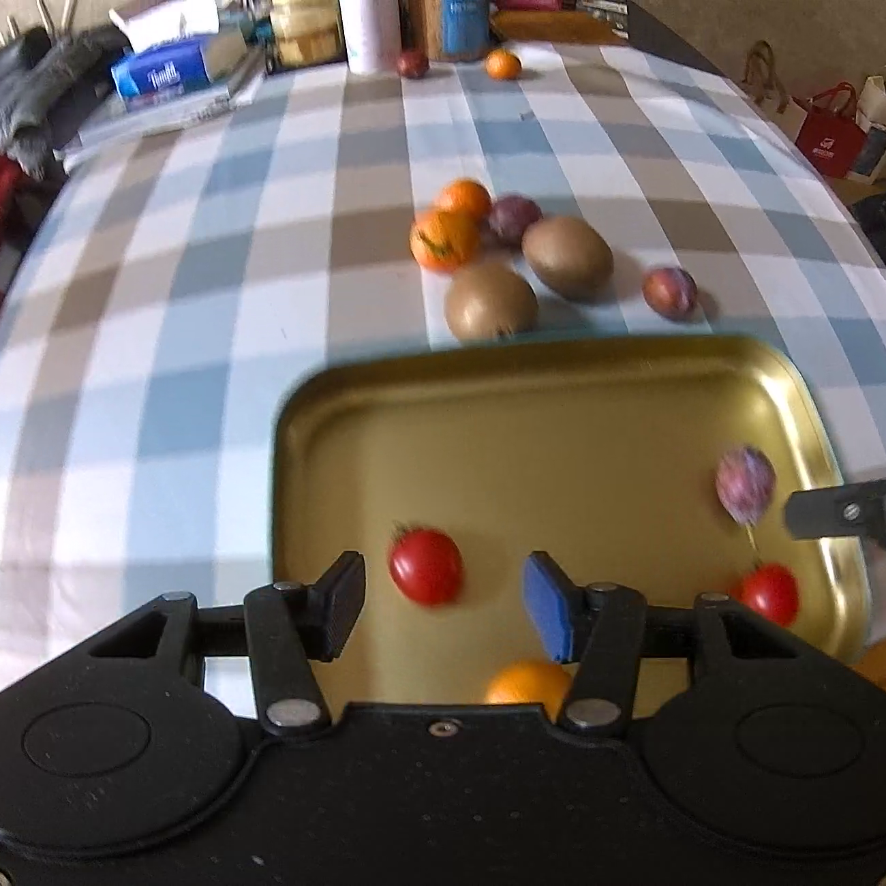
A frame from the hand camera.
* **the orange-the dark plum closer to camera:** the orange
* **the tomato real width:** 34 mm
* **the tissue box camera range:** 438 mm
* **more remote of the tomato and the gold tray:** the gold tray
